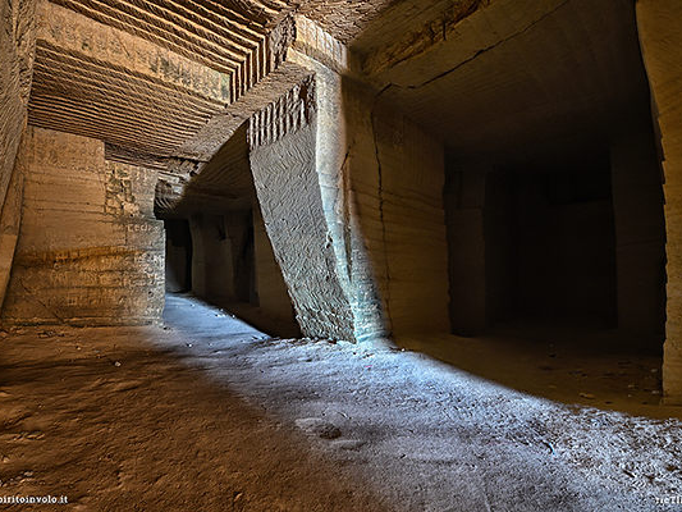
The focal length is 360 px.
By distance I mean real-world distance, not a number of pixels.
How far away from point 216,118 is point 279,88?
0.92 meters

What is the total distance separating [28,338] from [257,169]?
2981mm

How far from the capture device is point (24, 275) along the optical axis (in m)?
4.00

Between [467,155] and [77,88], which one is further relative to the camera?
[467,155]

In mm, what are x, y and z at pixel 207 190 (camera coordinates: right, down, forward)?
(-2518, -1244, 6709)

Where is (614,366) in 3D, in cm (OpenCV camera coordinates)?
(292, 118, 397)

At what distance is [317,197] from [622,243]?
4934 millimetres

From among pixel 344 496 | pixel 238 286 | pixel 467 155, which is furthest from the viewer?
pixel 238 286

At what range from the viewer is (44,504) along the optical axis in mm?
1271

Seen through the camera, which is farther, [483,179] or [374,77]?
[483,179]

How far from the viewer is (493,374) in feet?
10.8

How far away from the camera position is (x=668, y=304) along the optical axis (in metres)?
2.34

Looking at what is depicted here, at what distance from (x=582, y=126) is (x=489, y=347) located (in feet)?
11.6

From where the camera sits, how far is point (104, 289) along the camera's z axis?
4460 mm

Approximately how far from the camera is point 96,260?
4.45 metres

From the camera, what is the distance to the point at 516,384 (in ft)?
9.81

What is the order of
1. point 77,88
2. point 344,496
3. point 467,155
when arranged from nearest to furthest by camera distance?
point 344,496, point 77,88, point 467,155

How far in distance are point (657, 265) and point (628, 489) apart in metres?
5.21

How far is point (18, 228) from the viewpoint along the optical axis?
388 centimetres

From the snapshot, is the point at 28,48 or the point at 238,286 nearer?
the point at 28,48

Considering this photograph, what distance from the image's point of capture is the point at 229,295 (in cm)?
898

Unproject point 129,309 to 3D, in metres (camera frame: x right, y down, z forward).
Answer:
(-2.78, 0.70, 4.62)

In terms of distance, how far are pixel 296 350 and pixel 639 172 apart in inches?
224
